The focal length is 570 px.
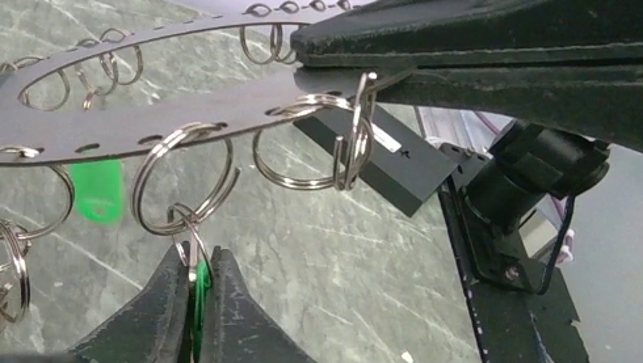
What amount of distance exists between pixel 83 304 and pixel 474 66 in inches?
13.09

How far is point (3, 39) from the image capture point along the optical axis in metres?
0.51

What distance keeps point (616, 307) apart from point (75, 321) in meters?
0.54

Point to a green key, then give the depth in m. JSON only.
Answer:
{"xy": [198, 287], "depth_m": 0.107}

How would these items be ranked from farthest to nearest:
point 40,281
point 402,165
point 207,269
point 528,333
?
point 402,165 → point 528,333 → point 40,281 → point 207,269

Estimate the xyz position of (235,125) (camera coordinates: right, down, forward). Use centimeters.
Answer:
(-1.6, -1.0, 10.0)

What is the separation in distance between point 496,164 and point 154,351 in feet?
1.82

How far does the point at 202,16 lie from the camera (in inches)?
27.34

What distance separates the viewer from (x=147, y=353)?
2.98 inches

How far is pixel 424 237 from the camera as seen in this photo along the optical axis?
22.66 inches

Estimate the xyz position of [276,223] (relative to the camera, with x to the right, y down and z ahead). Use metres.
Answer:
(-0.041, 0.037, 0.502)

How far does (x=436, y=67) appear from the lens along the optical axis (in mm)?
116

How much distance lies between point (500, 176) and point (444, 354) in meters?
0.20

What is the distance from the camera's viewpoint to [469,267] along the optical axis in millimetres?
570

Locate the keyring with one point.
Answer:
[68, 115]

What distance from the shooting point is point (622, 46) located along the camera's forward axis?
0.11 meters

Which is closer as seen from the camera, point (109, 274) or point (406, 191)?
point (109, 274)

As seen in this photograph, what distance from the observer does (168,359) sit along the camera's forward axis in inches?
2.85

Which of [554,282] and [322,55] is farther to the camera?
[554,282]
